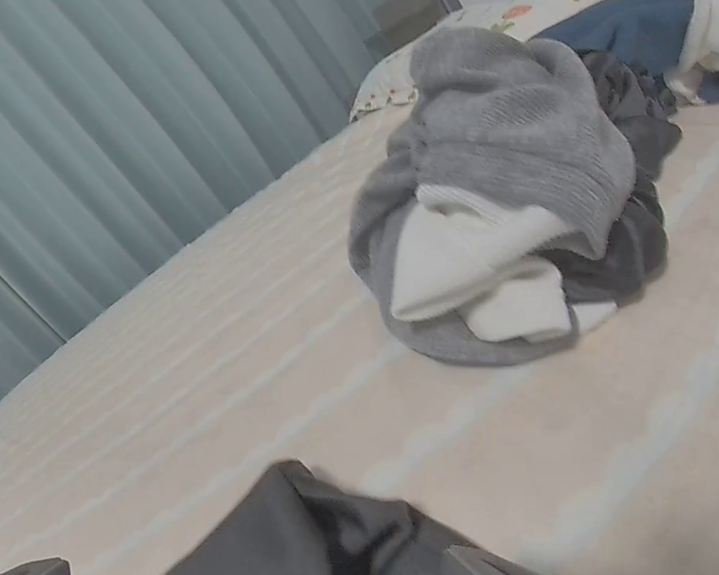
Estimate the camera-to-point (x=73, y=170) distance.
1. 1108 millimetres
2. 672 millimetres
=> 1
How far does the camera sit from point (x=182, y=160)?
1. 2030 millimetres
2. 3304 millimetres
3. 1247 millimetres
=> 3
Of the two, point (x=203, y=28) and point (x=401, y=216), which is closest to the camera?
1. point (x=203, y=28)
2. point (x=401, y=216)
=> 2
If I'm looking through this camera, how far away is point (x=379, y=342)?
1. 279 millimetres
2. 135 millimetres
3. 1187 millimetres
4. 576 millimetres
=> 1
